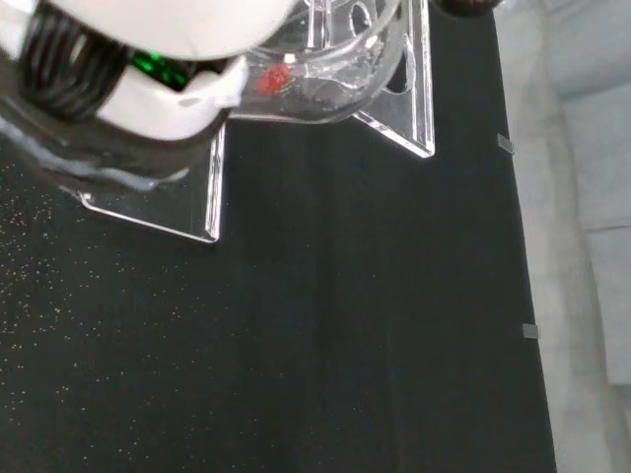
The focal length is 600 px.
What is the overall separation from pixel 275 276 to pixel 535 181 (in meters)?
0.718

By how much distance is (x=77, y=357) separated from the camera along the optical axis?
1.065ft

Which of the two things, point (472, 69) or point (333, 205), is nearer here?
point (333, 205)

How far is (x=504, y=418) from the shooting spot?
0.642 metres

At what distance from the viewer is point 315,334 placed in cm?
46.1

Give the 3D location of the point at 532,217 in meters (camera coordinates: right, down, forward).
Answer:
(0.365, -0.034, 1.031)

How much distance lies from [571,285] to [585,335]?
0.266ft

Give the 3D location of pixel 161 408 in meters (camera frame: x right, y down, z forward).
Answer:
(-0.092, 0.100, 0.354)

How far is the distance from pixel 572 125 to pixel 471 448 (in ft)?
2.005

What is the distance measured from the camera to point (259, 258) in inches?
17.11

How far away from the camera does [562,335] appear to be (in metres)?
0.991

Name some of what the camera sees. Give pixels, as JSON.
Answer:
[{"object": "clear weighing funnel", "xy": [331, 84]}]

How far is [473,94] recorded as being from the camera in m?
0.758

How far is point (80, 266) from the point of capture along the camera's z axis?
0.336m

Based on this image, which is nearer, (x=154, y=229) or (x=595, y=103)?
(x=154, y=229)

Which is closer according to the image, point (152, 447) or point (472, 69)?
point (152, 447)

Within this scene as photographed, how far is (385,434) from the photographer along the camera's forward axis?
1.626ft

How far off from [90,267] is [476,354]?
0.424m
